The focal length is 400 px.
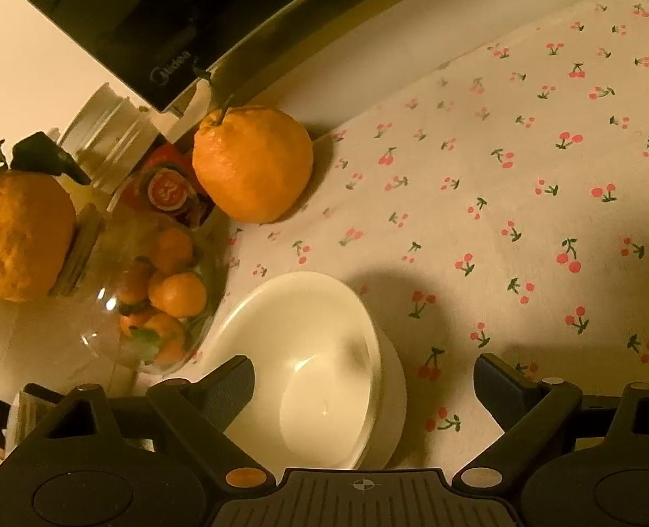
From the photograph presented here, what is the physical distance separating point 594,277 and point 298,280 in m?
0.134

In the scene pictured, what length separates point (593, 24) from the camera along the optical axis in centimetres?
21.0

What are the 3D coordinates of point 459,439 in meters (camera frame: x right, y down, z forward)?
(0.058, 0.078, 0.158)

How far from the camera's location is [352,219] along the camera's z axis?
270 millimetres

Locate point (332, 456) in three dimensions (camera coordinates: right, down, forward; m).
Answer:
(0.002, 0.082, 0.158)

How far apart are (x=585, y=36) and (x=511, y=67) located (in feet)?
0.216

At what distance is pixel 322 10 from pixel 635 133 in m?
0.247

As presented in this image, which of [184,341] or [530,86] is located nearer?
[530,86]

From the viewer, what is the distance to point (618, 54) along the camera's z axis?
0.189 metres

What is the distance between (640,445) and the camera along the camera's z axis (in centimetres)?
5.2

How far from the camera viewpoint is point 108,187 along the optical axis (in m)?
0.309

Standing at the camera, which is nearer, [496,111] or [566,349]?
[566,349]

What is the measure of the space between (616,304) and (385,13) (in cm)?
27.1

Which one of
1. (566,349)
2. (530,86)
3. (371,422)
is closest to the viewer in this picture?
(371,422)

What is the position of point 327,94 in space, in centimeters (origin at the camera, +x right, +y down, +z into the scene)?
(0.1, -15.1, 33.7)

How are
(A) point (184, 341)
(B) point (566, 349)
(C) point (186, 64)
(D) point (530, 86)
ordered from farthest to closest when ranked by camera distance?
(A) point (184, 341)
(C) point (186, 64)
(D) point (530, 86)
(B) point (566, 349)

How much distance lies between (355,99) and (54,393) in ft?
1.261

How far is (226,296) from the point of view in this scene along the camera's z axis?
1.027ft

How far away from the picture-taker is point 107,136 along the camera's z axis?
298 mm

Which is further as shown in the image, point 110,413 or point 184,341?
point 184,341

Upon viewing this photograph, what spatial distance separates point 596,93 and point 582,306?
14.2 centimetres

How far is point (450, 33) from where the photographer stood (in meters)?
0.284

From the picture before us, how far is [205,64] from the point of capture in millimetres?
265
